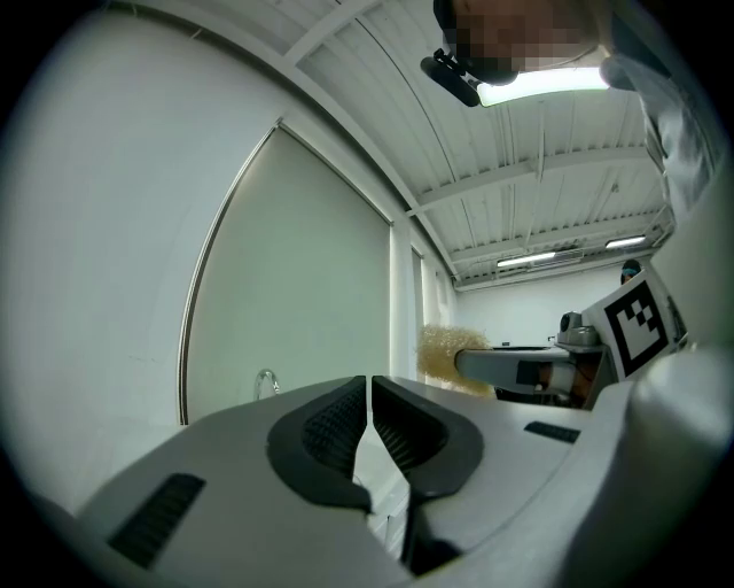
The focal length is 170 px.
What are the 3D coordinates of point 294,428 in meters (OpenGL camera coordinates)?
(-0.028, -0.052, -0.053)

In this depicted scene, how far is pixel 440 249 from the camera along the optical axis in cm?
277.0

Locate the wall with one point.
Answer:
[103,253]

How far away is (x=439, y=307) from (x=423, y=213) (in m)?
1.731

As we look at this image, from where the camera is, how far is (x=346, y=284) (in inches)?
49.08

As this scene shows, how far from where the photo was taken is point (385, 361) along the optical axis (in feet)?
4.966

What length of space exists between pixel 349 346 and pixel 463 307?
12.848 feet

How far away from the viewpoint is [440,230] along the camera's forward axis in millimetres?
2609

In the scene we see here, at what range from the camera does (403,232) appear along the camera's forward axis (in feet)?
6.410

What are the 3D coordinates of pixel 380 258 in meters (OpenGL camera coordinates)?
(0.140, 0.347, -1.719)

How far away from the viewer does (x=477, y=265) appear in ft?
11.478

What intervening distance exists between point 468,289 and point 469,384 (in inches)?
183.96

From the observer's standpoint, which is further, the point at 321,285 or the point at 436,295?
the point at 436,295

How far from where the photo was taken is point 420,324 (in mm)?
2339

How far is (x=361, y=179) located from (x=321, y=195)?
20.87 inches

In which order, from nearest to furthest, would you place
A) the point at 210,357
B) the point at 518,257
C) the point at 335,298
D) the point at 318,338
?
the point at 210,357, the point at 318,338, the point at 335,298, the point at 518,257

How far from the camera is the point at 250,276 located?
0.701 m

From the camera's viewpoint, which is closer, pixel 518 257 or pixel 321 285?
pixel 321 285
